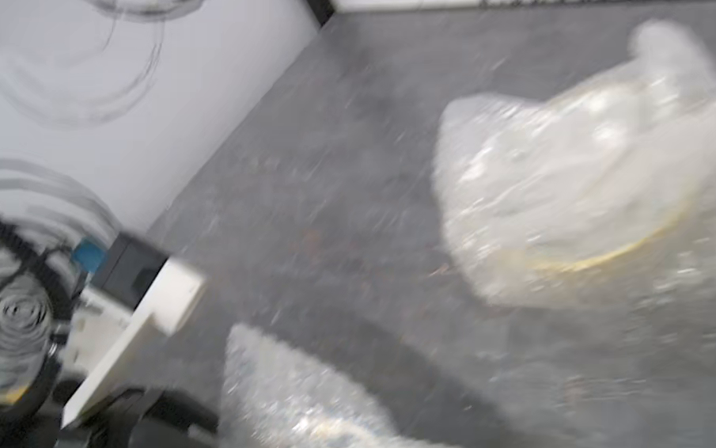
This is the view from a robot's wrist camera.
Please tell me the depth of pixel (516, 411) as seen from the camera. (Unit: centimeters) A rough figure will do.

28

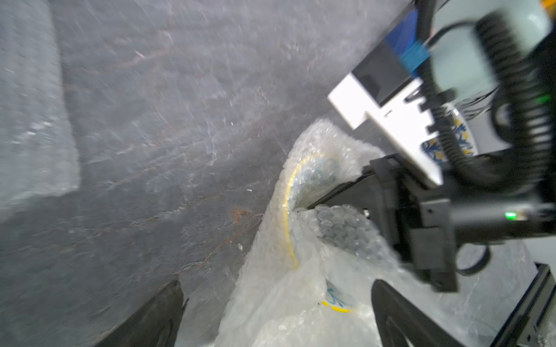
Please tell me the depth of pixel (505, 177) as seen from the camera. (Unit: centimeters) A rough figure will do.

12

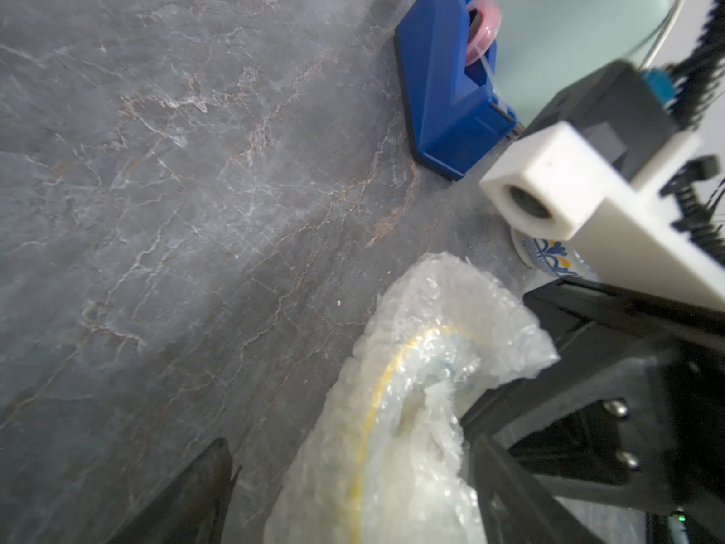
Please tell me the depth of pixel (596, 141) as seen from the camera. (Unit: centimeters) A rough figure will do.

10

